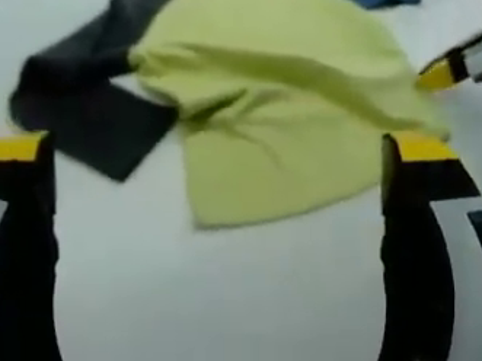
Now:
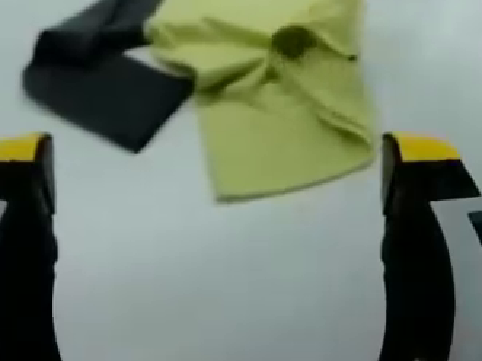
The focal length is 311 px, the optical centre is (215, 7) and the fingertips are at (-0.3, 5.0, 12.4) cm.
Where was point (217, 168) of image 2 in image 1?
[200, 198]
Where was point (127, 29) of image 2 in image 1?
[112, 56]
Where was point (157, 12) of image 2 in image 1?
[143, 38]
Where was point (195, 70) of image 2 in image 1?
[180, 99]
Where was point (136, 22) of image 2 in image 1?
[121, 49]
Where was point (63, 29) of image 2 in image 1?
[48, 56]
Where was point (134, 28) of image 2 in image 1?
[120, 55]
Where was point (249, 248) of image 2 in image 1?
[232, 274]
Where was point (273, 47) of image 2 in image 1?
[258, 75]
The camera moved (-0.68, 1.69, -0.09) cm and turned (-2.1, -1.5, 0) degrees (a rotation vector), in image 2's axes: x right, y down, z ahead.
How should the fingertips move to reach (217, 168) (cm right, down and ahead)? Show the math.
In image 1: (200, 198)
Lens distortion: too large to triangulate
Depth ≈ 20.4 cm
Right of the camera ≈ 0.1 cm
Down from the camera ≈ 11.7 cm
Offset = (right, down, depth) - fingertips = (0.1, 11.7, 20.4) - (-0.3, 5.0, 12.4) = (0.4, 6.7, 8.0) cm
Between the fingers? no
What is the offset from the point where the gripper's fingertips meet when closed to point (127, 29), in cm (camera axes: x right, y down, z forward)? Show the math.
In image 1: (112, 56)
Lens distortion: too large to triangulate
Depth ≈ 31.6 cm
Right of the camera ≈ -9.2 cm
Down from the camera ≈ 2.3 cm
Offset = (right, down, depth) - fingertips = (-9.2, 2.3, 31.6) - (-0.3, 5.0, 12.4) = (-8.9, -2.7, 19.2) cm
Between the fingers? no
